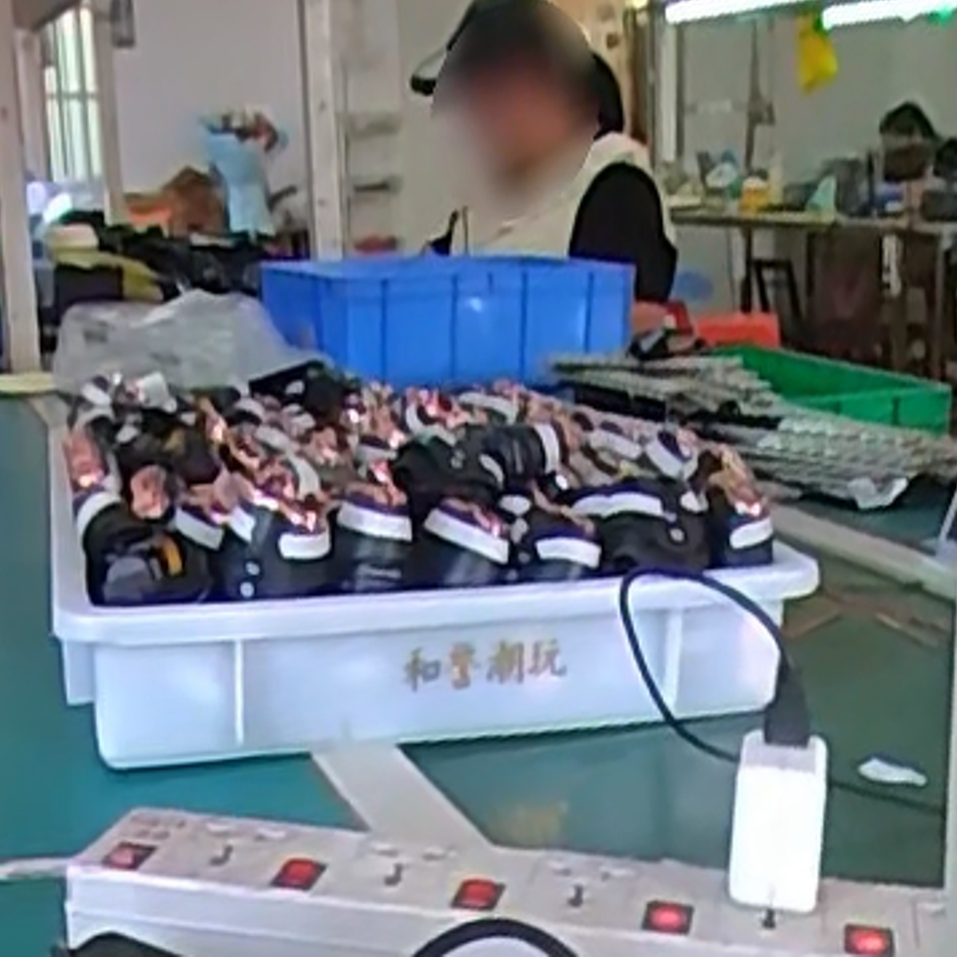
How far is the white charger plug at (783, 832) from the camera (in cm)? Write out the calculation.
Edges: (761, 728), (746, 905)
Real span ≈ 5.7 cm
Span in pixels = √((761 - 746)² + (905 - 728)²) = 178 px
Focal length ≈ 1550 px
Depth = focal length · real span / span in pixels = 1550 · 5.7 / 178 = 49.6 cm
